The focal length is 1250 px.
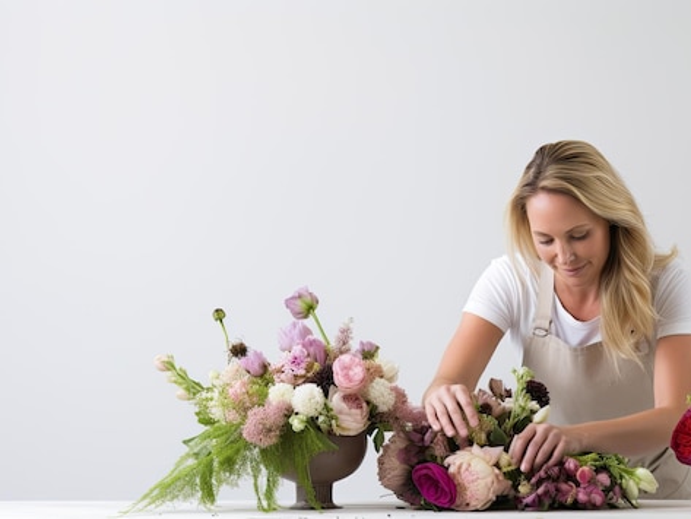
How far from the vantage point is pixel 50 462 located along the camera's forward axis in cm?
589

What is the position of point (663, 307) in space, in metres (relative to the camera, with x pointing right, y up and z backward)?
(0.78, -0.12, -3.05)

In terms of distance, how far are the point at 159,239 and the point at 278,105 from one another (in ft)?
2.74

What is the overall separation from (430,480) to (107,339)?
385 cm

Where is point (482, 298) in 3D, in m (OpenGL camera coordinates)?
(0.35, -0.10, -3.20)

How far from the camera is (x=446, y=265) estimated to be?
5.71 metres

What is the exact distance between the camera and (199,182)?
19.3 ft

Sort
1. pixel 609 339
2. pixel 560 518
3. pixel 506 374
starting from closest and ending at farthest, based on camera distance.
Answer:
pixel 560 518 < pixel 609 339 < pixel 506 374

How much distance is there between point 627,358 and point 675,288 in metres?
0.25

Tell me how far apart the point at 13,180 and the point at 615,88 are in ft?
9.33

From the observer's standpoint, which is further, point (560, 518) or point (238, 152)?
point (238, 152)

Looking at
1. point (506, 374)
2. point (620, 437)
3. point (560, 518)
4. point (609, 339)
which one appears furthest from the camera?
point (506, 374)

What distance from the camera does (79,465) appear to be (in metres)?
5.87

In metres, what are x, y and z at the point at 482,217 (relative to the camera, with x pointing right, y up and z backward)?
(0.63, 0.19, -5.72)

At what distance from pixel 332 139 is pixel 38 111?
4.65 feet

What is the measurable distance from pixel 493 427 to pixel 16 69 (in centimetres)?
428

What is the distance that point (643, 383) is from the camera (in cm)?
326

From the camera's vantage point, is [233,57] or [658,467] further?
[233,57]

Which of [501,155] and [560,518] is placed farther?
[501,155]

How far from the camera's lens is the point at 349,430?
2.24 metres

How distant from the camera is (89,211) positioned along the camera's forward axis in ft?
19.5

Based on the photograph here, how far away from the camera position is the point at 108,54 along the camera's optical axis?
594cm

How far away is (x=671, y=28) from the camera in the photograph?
5668mm
